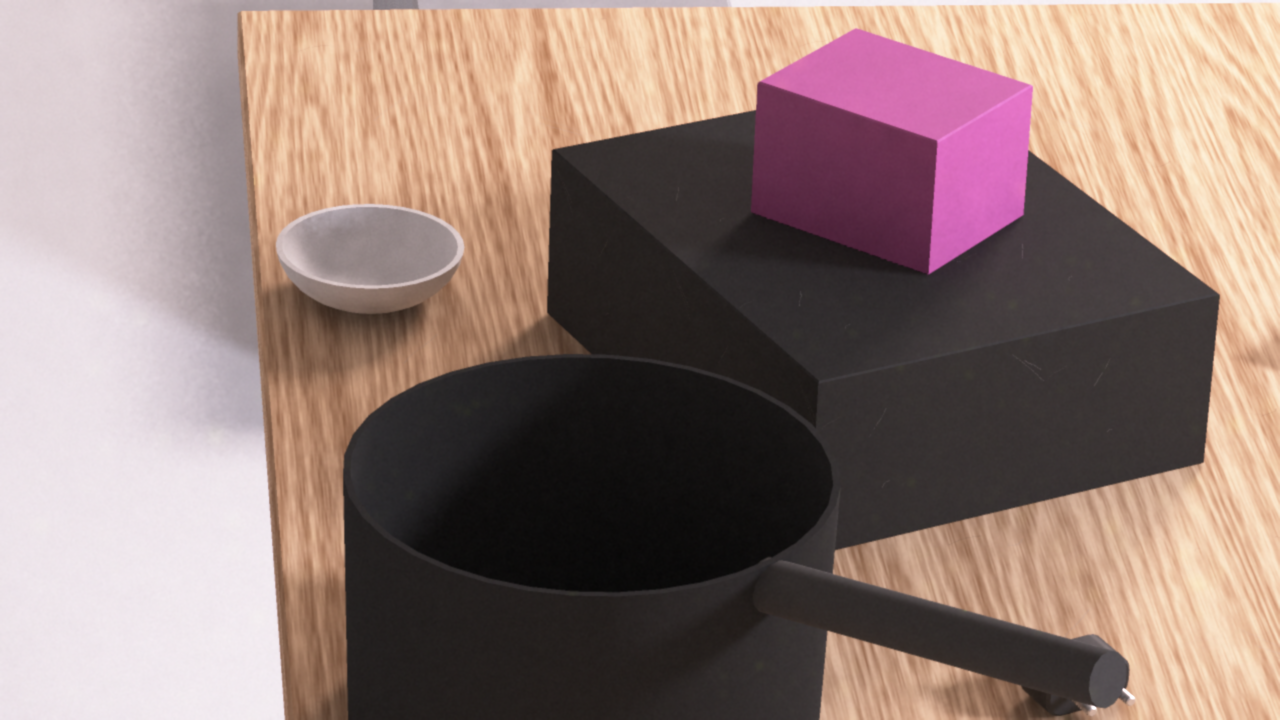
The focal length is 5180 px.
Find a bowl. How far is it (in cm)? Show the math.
Pixel: (369, 256)
Edge pixels: (279, 259), (461, 259)
Size in the image = 461 - 279 = 182 px
Real size ≈ 8.6 cm
Depth = focal length × real size / size in the image = 5180 × 8.6 / 182 = 244.8 cm
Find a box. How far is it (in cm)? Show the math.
Pixel: (891, 149)
Edge pixels: (756, 107), (1024, 194)
Size in the image = √((1024 - 756)² + (194 - 107)²) = 282 px
Real size ≈ 13.0 cm
Depth = focal length × real size / size in the image = 5180 × 13.0 / 282 = 238.8 cm
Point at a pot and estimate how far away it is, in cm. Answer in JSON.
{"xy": [624, 520], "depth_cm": 219.6}
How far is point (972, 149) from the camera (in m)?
2.30
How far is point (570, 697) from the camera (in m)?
2.01
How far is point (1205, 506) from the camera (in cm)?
230.5
